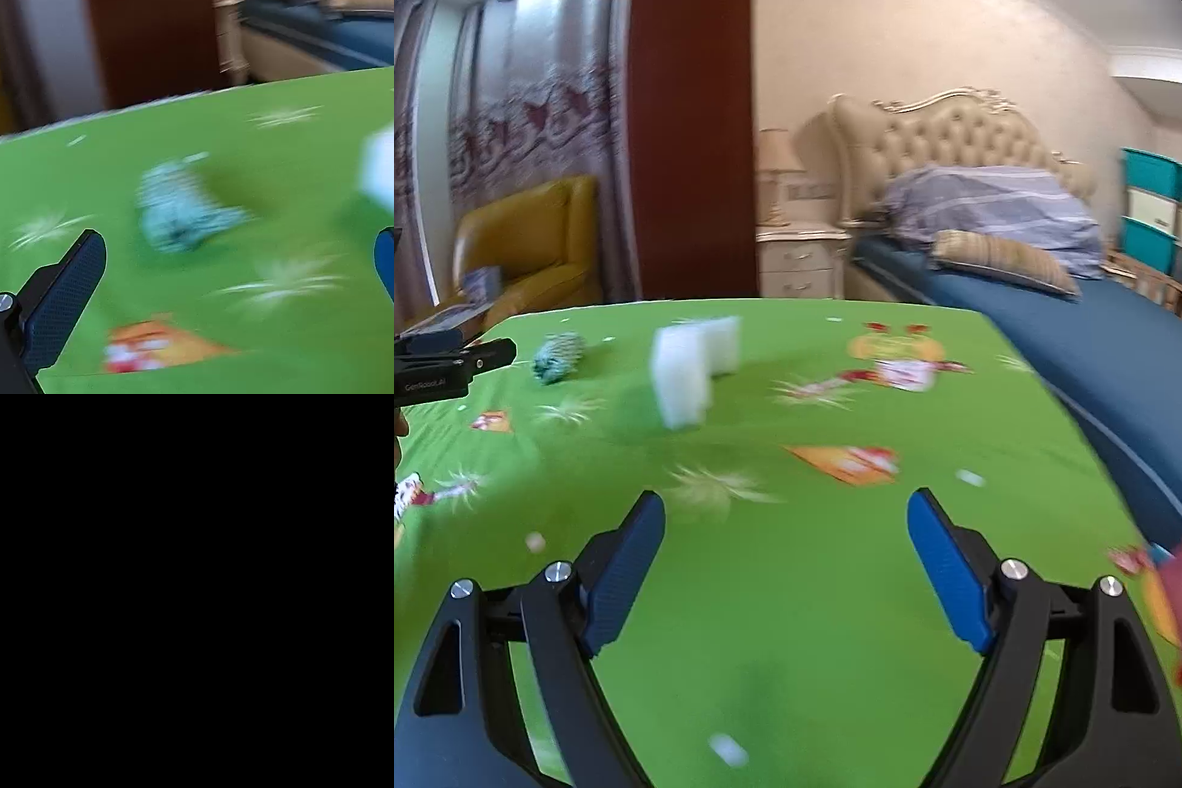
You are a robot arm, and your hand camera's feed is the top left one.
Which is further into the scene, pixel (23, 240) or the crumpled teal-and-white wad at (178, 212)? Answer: pixel (23, 240)
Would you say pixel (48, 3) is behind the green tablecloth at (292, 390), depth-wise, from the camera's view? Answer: yes
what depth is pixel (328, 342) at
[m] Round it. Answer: roughly 0.17 m
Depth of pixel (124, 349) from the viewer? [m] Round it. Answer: roughly 0.18 m
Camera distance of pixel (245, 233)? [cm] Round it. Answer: roughly 24 cm
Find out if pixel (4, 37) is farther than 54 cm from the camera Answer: yes
